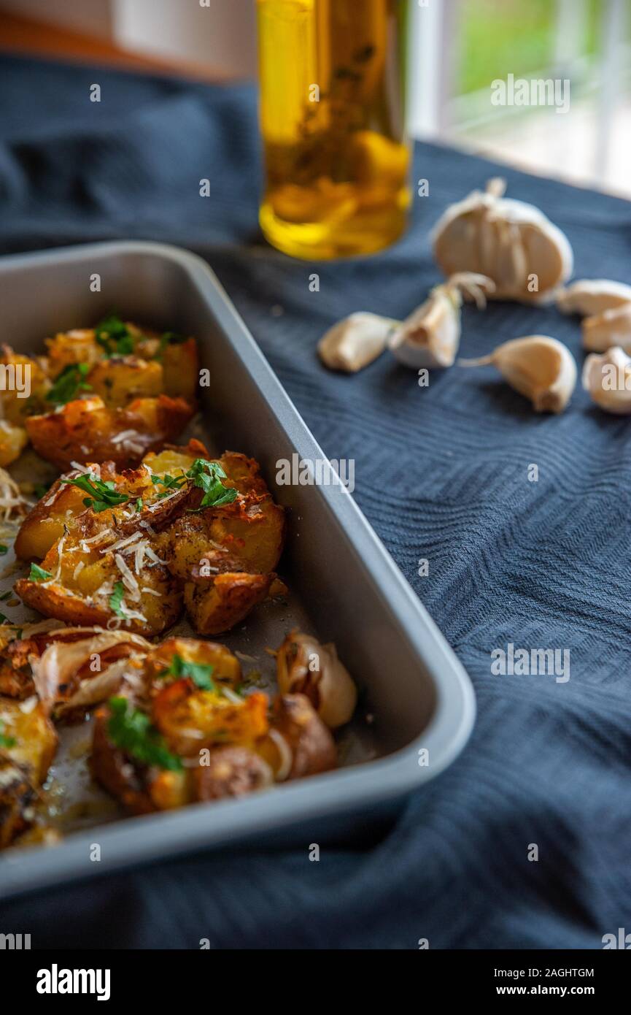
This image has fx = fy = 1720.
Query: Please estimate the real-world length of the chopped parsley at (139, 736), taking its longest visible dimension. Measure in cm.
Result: 2.4 cm
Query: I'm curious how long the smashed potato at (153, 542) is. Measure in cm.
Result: 7.5 cm
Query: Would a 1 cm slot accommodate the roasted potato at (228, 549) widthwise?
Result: nope
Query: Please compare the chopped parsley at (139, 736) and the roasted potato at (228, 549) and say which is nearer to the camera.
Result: the chopped parsley
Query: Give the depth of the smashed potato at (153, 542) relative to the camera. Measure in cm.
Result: 48.5 cm
